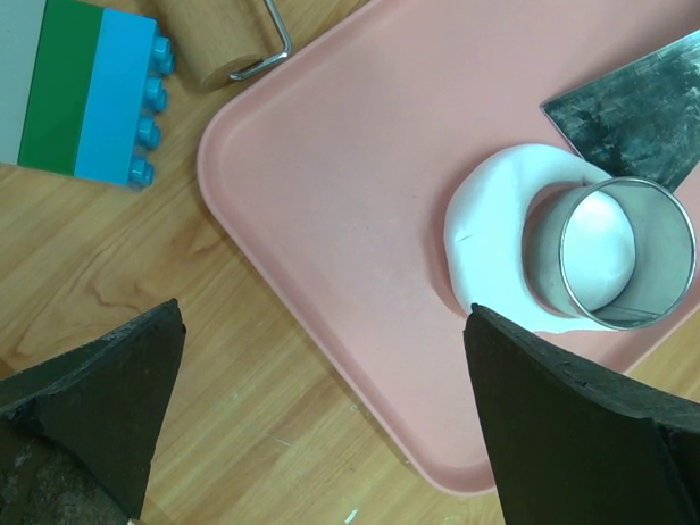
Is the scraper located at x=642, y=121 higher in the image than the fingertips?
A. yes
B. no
A.
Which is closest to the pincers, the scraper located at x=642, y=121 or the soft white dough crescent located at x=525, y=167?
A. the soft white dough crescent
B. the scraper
A.
